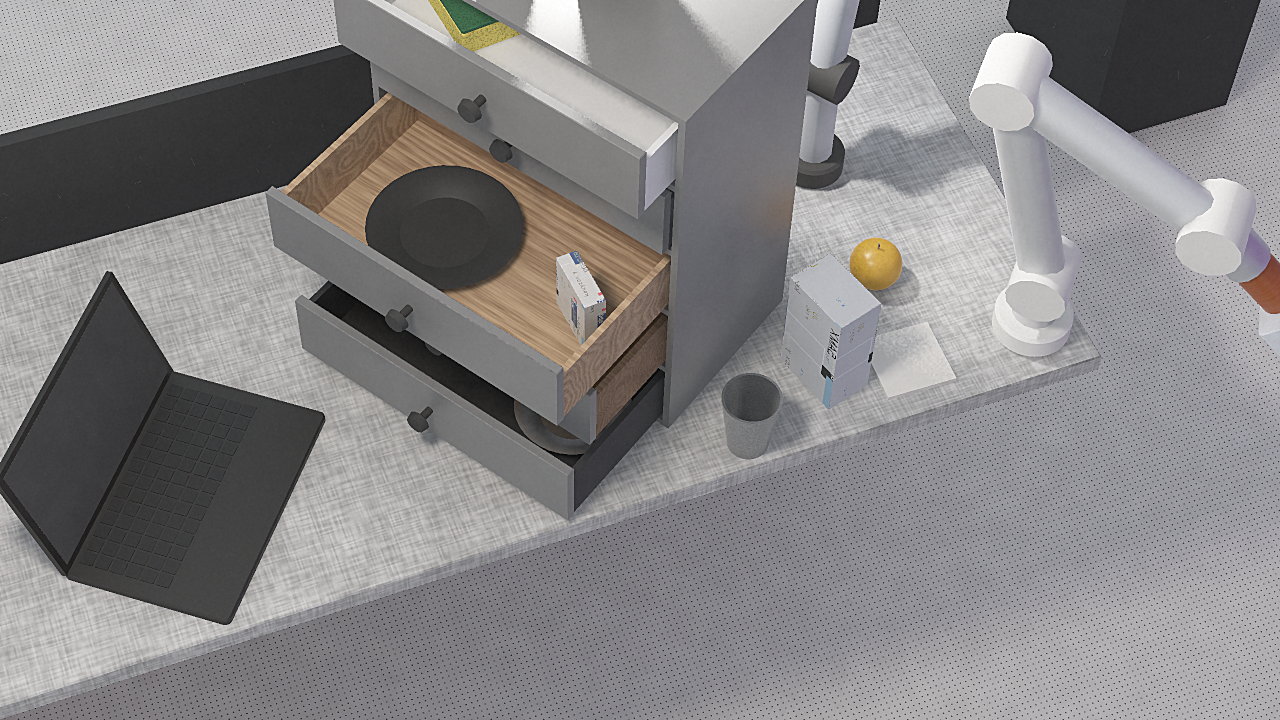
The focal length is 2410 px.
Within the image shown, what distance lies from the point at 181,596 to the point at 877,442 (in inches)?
61.12

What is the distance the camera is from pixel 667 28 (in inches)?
99.71

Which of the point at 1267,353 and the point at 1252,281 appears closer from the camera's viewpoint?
the point at 1252,281

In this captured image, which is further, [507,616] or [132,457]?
[507,616]

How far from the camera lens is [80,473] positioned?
277.5cm

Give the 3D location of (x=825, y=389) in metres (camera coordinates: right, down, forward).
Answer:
(0.224, 0.036, 2.916)

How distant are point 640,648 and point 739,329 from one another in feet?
3.148

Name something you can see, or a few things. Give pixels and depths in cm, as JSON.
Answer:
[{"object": "plate", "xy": [446, 225], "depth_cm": 278.8}, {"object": "laptop", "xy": [152, 468], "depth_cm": 285.2}]

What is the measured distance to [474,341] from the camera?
8.604 ft

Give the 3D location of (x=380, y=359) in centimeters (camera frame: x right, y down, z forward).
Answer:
(-30.6, -0.1, 284.4)

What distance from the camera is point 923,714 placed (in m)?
3.712

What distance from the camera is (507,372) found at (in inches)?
103.31

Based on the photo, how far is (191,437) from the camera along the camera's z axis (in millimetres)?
2879

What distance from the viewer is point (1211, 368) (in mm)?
4103

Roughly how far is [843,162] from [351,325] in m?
0.675

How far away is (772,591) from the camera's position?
3832 millimetres

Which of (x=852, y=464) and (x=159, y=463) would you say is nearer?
(x=159, y=463)

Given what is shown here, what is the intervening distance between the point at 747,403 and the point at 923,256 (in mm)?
352
